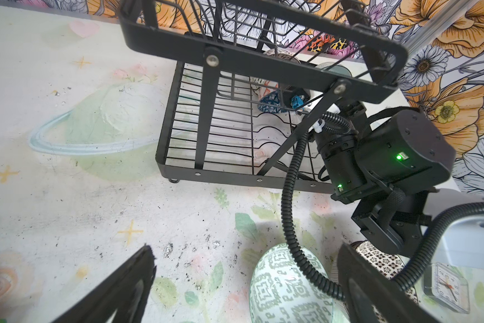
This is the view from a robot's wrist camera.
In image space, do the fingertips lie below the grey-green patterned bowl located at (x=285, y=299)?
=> No.
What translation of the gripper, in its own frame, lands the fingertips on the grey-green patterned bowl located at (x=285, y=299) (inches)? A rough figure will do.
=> 2 inches to the right / 9 inches down / 4 inches forward.
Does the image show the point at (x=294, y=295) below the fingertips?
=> Yes.
